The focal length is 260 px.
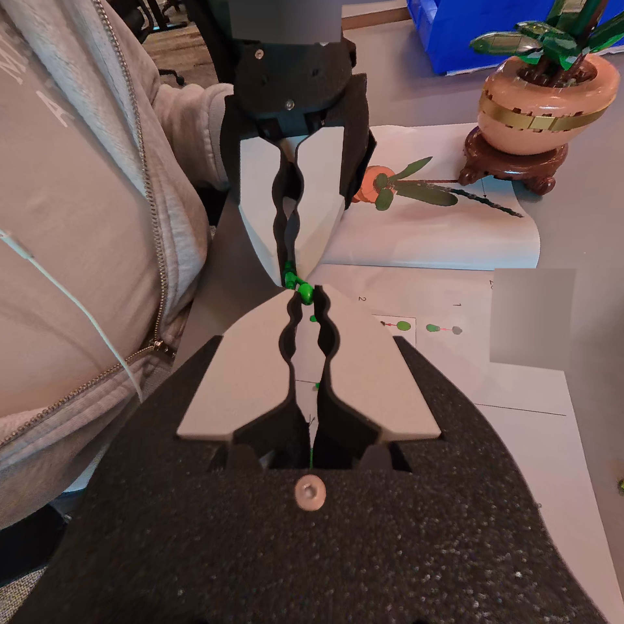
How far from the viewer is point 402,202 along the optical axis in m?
0.24

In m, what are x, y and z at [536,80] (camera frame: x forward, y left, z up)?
(0.183, -0.157, 0.162)

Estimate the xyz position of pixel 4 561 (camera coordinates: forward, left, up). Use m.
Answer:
(0.258, 0.303, -0.246)

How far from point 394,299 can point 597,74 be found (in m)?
0.20

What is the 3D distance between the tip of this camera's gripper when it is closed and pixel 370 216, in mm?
134

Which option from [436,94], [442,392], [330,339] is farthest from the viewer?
[436,94]

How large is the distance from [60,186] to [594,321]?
32.8 centimetres

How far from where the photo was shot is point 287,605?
0.123 feet

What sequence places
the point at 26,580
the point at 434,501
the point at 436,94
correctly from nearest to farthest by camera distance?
the point at 434,501 < the point at 436,94 < the point at 26,580

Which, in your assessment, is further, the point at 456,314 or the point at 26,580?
the point at 26,580

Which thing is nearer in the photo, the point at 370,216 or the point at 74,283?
the point at 74,283

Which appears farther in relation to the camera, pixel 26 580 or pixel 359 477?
pixel 26 580

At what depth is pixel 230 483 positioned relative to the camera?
0.05 metres

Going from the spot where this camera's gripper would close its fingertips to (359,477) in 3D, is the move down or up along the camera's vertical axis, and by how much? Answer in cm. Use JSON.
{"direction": "down", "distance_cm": 4.3}

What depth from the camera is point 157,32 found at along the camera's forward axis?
279.6 cm

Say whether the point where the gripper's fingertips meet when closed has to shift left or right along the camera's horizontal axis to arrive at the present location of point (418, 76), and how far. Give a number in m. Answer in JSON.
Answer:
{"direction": "right", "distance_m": 0.142}

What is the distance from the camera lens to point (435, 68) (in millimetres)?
332

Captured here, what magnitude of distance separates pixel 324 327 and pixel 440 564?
0.07m

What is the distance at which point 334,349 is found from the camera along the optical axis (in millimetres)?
88

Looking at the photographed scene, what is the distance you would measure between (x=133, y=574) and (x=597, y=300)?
264mm

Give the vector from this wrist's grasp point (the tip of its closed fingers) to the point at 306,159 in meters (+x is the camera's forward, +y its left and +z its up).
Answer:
(0.008, 0.002, 0.078)

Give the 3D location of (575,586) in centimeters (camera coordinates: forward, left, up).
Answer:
(4.2, -4.2, -4.4)

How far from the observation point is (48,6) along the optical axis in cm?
13.0

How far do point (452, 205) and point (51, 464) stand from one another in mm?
332

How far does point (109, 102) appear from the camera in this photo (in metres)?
0.15

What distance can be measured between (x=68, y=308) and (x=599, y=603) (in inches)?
11.29

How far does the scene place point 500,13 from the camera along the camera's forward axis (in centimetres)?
28.4
